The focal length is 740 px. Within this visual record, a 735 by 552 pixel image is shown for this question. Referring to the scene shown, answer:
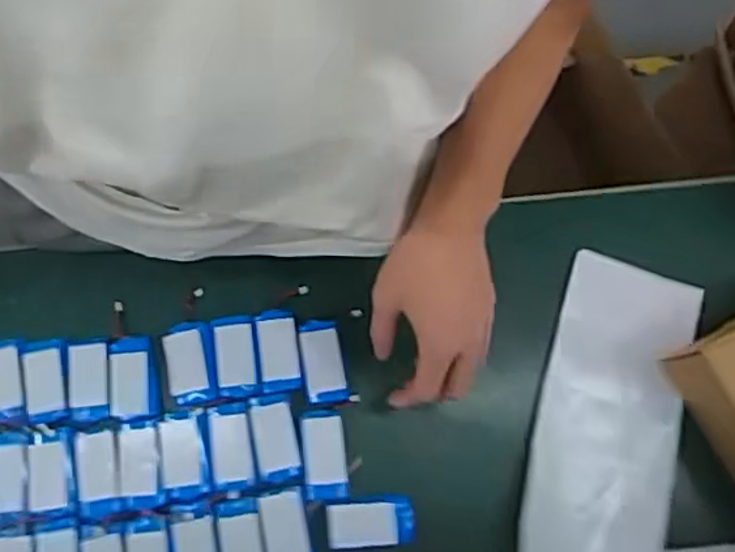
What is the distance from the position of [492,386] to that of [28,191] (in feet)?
1.38

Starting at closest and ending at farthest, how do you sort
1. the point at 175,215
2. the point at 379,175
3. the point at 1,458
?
the point at 379,175 → the point at 175,215 → the point at 1,458

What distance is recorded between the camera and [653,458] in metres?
0.68

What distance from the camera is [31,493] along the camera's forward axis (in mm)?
601

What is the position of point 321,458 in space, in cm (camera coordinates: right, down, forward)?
(-4.2, 14.4, 63.1)

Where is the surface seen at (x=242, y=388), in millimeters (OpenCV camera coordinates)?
(-109, 92, 636)

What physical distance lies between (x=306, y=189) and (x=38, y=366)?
0.36m

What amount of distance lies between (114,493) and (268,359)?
162 millimetres

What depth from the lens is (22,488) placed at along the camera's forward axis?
601 mm

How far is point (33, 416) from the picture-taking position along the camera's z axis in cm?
61.0

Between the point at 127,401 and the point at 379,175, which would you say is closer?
the point at 379,175

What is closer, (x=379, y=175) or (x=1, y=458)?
(x=379, y=175)

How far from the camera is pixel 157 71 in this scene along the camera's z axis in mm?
279

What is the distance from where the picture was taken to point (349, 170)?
385mm

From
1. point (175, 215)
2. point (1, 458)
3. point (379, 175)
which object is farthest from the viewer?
point (1, 458)

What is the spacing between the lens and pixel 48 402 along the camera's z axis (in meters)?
0.61

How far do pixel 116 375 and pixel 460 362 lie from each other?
0.942 ft

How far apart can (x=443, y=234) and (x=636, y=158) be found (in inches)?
24.31

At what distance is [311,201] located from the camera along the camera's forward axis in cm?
40.9

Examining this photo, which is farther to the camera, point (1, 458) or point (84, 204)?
point (1, 458)

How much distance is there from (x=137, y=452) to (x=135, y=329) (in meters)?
0.10

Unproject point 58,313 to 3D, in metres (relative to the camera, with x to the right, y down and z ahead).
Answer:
(-0.277, 0.034, 0.641)

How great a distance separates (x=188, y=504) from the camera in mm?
613
